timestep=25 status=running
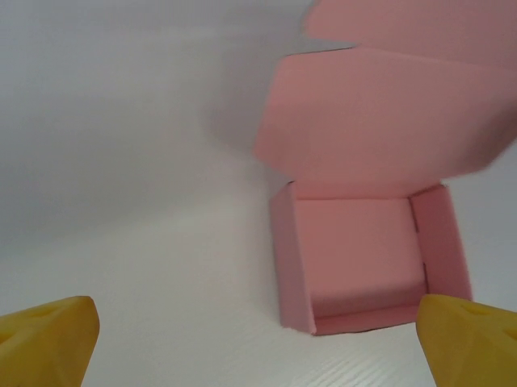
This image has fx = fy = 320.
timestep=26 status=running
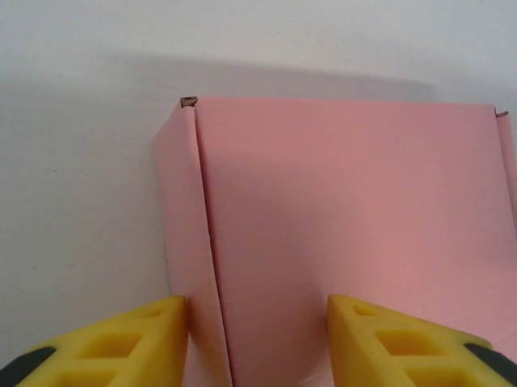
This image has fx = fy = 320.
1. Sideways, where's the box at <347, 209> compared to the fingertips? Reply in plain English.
Measured sideways from the fingers, the position of the box at <347, 209> is 2.6 centimeters right.
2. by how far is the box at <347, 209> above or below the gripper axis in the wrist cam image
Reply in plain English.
In the eye-in-hand camera, the up/down gap between the gripper's aim and the box at <347, 209> is 2.5 centimeters up.
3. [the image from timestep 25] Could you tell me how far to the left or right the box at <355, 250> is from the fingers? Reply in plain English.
Lining my fingers up with the box at <355, 250> takes a sideways move of 8.4 centimeters right.
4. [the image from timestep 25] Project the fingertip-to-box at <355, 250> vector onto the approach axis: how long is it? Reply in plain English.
Counting only the direction the gripper points, the box at <355, 250> is ahead of the jaw tips by 16.0 centimeters.
